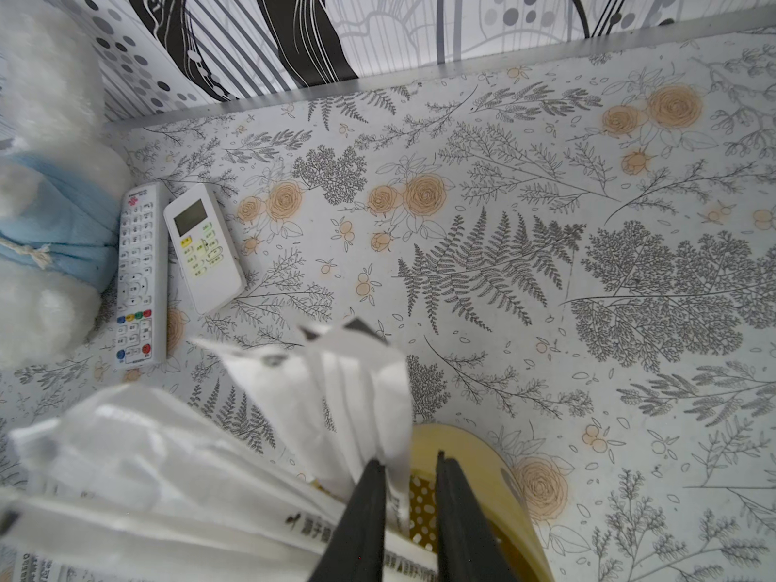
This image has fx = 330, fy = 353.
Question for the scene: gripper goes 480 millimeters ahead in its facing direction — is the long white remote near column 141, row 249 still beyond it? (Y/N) N
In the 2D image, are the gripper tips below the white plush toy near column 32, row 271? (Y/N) Y.
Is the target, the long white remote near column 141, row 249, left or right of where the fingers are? Confirmed: left.
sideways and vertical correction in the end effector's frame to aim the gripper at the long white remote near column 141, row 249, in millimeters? Aligning the claw with the long white remote near column 141, row 249 in the gripper frame takes 278 millimeters to the left and 25 millimeters down.
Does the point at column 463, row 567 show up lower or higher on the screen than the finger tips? The point at column 463, row 567 is lower in the camera image.
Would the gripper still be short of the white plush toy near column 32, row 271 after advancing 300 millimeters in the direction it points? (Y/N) N
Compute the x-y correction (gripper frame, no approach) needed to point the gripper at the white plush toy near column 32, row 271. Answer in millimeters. To center the white plush toy near column 32, row 271 on the tool axis, the gripper moves 332 millimeters to the left and 25 millimeters down.
